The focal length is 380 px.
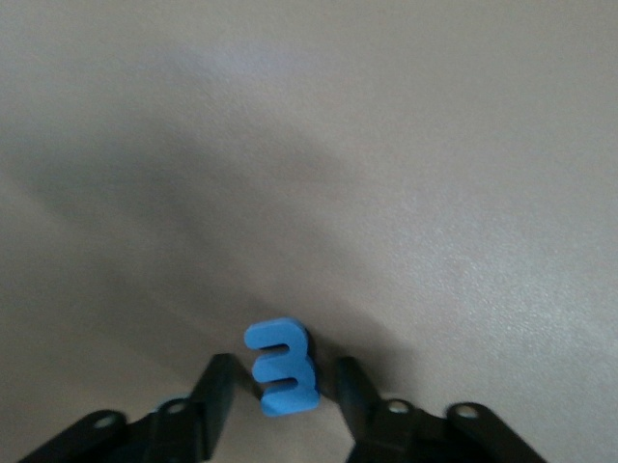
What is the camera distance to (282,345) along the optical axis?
0.149 metres

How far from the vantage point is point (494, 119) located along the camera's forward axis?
0.147 m

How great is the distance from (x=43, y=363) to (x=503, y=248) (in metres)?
0.202

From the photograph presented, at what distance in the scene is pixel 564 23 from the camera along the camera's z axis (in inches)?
5.71

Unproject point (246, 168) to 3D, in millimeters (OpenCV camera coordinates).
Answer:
(-27, -27, 155)

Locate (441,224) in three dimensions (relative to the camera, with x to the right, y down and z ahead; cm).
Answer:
(5.2, -0.4, 14.9)

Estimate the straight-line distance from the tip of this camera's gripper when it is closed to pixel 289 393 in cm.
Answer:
1.9

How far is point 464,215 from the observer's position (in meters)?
0.149

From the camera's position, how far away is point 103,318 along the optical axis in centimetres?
16.1

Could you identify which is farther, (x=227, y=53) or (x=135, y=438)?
(x=227, y=53)

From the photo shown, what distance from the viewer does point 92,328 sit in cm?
16.1

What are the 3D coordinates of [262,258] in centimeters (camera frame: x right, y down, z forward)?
(-2.0, 1.0, 15.5)

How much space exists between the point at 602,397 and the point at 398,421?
0.098m

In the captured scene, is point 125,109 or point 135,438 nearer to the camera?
point 135,438

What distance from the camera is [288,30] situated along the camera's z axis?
6.04 inches

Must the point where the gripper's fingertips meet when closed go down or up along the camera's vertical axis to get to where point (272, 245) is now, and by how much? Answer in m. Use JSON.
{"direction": "up", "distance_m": 0.055}

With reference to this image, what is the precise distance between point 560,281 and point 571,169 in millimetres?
44

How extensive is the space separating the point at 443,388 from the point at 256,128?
131mm

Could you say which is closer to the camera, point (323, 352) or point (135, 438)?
point (135, 438)

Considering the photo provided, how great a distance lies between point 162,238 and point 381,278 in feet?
0.306

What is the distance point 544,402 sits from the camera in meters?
0.148

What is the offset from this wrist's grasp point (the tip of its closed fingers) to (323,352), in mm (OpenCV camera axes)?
(16, -11, -10)

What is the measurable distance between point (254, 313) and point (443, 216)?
0.087m

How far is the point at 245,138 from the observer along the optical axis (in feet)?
0.509

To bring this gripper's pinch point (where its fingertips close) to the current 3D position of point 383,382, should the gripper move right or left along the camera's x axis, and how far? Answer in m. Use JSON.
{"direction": "right", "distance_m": 0.040}
